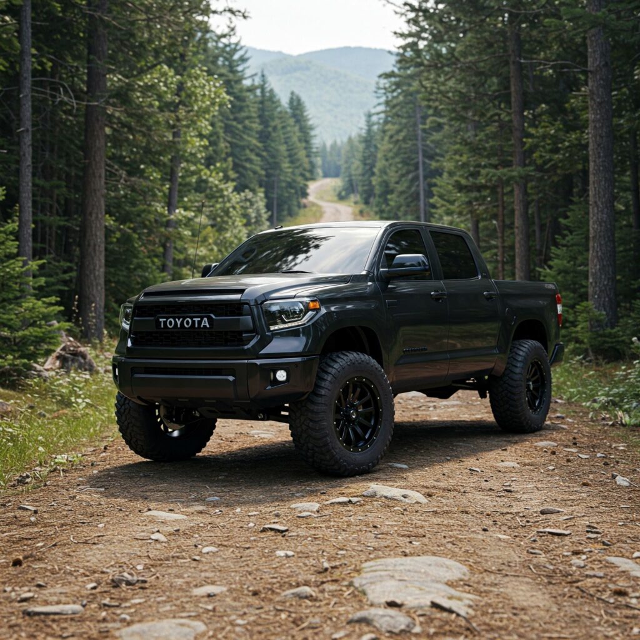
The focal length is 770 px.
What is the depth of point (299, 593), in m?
3.775
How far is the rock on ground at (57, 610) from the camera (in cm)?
363.9
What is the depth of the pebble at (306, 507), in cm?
550.4
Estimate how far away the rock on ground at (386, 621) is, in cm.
340.4
